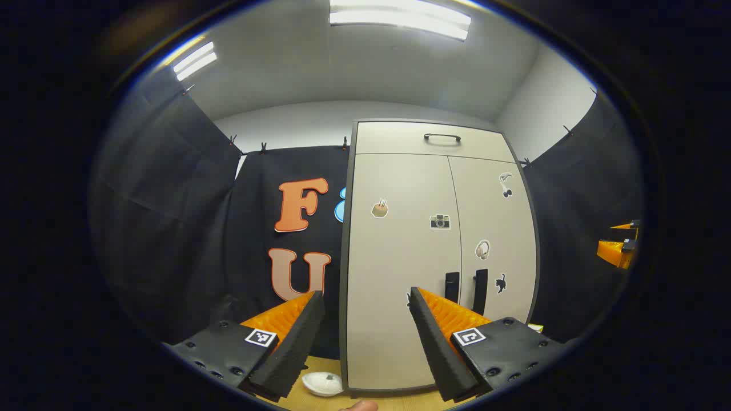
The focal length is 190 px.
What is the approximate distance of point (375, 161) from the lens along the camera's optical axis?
46.7cm

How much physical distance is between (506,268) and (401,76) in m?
1.984

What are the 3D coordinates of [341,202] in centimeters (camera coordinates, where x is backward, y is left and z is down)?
(-85.5, 11.1, -3.1)

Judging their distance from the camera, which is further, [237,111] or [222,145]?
[237,111]

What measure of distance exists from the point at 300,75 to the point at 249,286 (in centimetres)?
209.7

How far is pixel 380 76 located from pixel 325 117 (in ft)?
2.540

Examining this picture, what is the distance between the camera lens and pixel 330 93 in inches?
64.89

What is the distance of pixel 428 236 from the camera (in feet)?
1.256

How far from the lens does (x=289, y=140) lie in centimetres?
144.8

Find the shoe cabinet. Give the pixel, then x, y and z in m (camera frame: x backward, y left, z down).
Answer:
(400, 257), at (-0.372, -0.074, 0.119)

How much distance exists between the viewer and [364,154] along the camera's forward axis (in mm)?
479

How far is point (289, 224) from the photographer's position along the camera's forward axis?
0.811 m

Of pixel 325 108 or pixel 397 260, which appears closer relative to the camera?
pixel 397 260

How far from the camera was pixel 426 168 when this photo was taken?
448 mm

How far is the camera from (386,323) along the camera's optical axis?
320 millimetres

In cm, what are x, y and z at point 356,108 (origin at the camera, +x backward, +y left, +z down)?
(-167.5, 9.8, -120.1)

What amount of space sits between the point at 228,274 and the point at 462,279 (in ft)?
3.076
